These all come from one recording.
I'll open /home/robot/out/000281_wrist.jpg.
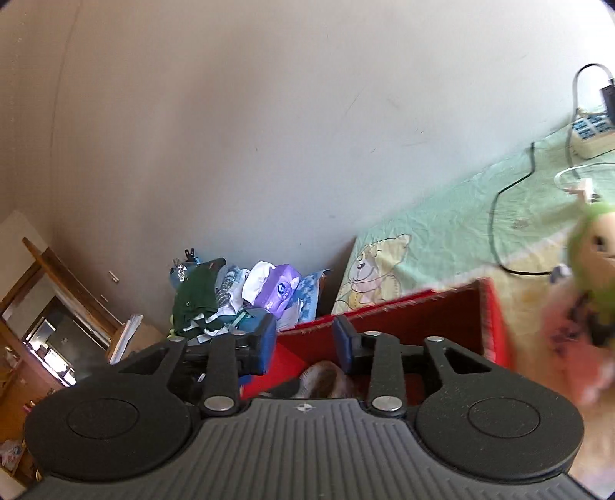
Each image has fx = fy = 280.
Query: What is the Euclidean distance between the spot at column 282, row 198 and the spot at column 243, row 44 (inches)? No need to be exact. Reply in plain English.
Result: The 3D distance between the spot at column 282, row 198 and the spot at column 243, row 44 comes to 17 in.
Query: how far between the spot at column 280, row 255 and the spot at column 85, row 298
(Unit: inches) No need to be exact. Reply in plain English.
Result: Taking depth into account, the spot at column 280, row 255 and the spot at column 85, row 298 are 79 in apart.
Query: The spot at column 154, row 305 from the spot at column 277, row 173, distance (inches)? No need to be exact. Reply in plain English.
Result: The Euclidean distance from the spot at column 154, row 305 to the spot at column 277, row 173 measures 49 in.
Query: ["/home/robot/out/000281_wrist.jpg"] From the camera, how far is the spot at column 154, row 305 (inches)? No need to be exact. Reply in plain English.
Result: The spot at column 154, row 305 has a depth from the camera of 59 in.
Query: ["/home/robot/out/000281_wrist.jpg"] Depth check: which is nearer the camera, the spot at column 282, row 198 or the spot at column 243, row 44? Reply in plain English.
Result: Weighing the spot at column 282, row 198 against the spot at column 243, row 44 for camera distance, the nearer is the spot at column 243, row 44.
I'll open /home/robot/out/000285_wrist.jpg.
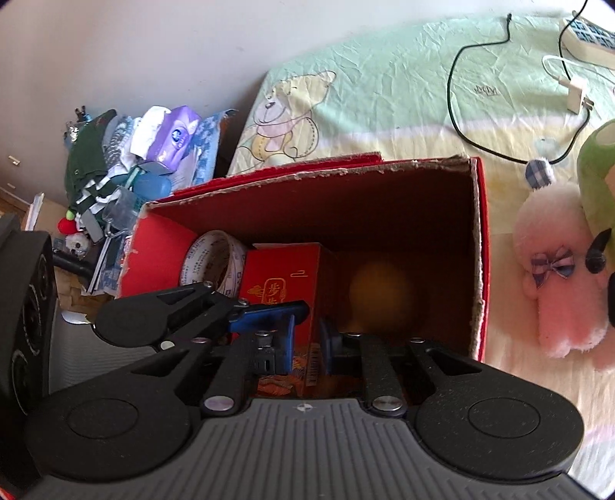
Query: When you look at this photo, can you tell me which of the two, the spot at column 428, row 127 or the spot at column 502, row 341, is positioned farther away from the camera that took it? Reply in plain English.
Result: For the spot at column 428, row 127 versus the spot at column 502, row 341, the deeper object is the spot at column 428, row 127.
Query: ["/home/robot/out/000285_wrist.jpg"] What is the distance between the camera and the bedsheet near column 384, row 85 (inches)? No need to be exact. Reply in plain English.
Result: The picture puts the bedsheet near column 384, row 85 at a depth of 13 in.
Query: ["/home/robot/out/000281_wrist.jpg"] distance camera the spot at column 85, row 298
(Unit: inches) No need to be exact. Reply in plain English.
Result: Seen from the camera, the spot at column 85, row 298 lies at a depth of 73 in.
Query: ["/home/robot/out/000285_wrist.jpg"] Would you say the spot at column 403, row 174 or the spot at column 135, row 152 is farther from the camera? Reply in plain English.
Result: Of the spot at column 403, row 174 and the spot at column 135, row 152, the one farther from the camera is the spot at column 135, row 152.
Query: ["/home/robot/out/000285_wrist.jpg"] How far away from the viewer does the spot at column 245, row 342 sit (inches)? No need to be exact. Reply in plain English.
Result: By my estimate, the spot at column 245, row 342 is 3 in from the camera.
